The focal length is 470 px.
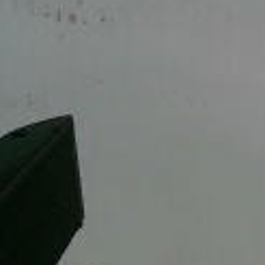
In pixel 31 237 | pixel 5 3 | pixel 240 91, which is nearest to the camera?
pixel 31 237

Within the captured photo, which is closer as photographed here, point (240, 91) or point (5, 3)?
point (240, 91)

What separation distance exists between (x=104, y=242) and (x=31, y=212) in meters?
0.281

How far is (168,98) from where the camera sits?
0.311 m

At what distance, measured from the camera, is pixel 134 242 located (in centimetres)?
34.6

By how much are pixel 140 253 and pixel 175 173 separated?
0.067 metres

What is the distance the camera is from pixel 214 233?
318 millimetres

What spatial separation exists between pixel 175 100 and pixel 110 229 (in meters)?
0.108

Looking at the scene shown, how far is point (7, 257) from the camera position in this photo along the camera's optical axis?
0.077 m

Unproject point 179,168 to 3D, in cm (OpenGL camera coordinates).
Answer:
(3.3, -2.5, -31.9)

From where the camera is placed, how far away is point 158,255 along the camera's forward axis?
34.0 centimetres

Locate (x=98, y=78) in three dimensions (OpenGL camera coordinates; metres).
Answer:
(-0.021, 0.037, -0.331)

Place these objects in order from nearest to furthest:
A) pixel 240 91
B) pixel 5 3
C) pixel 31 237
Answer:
pixel 31 237
pixel 240 91
pixel 5 3

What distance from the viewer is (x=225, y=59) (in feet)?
0.950

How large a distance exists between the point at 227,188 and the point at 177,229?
4.8 centimetres

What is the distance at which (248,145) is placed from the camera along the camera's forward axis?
0.967 ft

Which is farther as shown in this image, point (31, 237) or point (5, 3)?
point (5, 3)

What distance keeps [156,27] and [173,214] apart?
0.127 meters

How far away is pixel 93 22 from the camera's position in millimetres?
323

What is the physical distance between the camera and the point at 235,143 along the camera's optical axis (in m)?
0.298

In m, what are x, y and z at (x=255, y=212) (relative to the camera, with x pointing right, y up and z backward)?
(0.081, -0.053, -0.302)

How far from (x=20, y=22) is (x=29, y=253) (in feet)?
0.940
